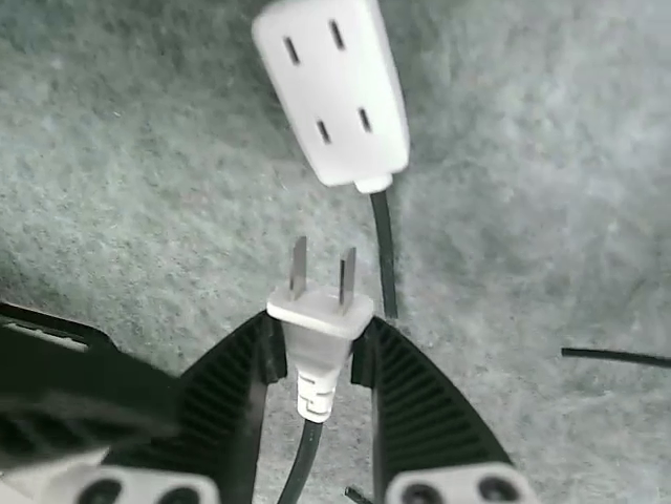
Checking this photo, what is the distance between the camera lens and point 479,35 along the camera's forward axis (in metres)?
0.125

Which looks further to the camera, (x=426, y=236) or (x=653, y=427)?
(x=653, y=427)

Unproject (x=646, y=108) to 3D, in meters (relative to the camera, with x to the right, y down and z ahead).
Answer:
(0.081, -0.039, 0.128)

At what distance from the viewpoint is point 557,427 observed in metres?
0.207

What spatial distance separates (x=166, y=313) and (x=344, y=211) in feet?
0.330

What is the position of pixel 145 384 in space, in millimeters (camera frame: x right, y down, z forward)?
(-27, 18, 65)

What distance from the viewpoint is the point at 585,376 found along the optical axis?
187 mm

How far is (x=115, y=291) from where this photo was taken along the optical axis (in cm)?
20.8

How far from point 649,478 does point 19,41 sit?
0.996 ft

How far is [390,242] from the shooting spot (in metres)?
0.167

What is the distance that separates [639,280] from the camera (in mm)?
158

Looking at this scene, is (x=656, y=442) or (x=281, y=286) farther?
(x=656, y=442)

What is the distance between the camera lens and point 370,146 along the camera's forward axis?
12.9cm

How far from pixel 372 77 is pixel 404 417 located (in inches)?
3.15

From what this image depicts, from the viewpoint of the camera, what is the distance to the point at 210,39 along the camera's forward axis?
0.139 m

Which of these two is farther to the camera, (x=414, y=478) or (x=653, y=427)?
(x=653, y=427)

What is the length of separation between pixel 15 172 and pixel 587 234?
0.679ft

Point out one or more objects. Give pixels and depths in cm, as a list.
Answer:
- plug (320, 309): 11.4 cm
